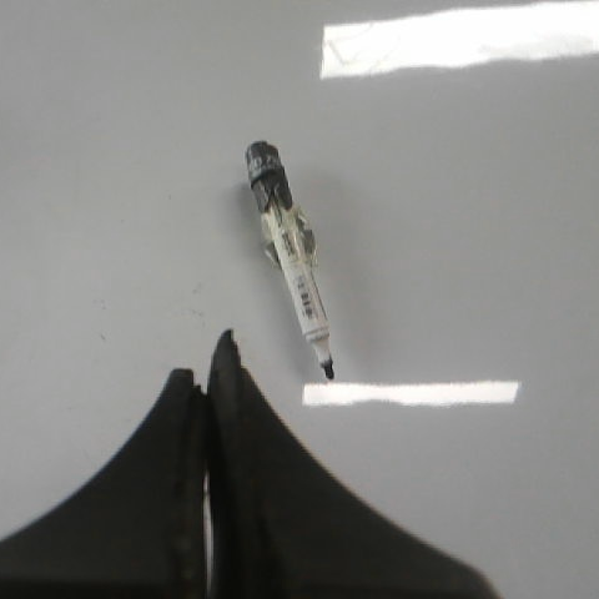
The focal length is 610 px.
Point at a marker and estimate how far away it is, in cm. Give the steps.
Location: (290, 243)
Opposite edges: (252, 145), (329, 345)
Apparent span = √((329 - 252)² + (345 - 145)²) = 214 px
Real span ≈ 12.0 cm
Distance = focal length · real span / apparent span = 610 · 12.0 / 214 = 34.2 cm
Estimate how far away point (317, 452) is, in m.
0.333
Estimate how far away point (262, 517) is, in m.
0.071
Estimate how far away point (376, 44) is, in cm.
39.5
